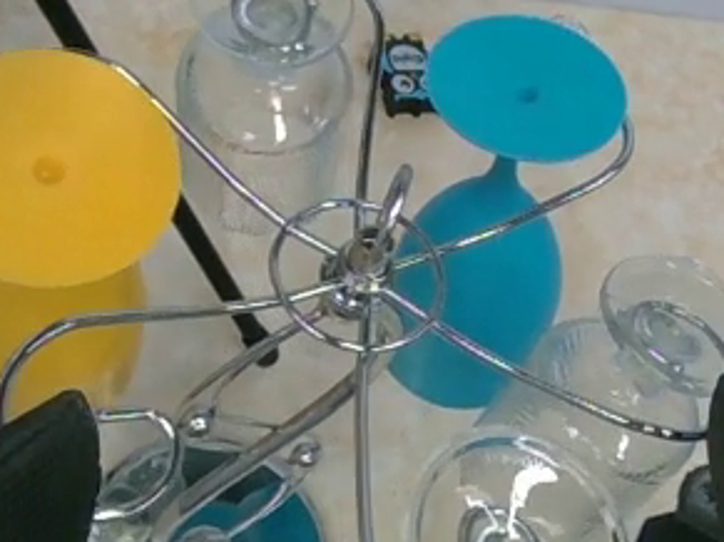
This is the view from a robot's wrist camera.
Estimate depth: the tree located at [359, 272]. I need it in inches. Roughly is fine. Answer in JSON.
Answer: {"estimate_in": 13}
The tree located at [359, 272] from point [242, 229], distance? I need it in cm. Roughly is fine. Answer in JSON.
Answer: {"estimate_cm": 40}
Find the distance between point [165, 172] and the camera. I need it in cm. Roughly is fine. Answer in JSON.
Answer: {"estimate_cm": 32}
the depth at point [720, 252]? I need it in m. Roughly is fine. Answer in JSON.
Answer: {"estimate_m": 0.85}
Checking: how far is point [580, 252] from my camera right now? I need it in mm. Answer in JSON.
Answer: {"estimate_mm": 805}
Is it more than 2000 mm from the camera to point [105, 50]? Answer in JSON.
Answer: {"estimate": false}
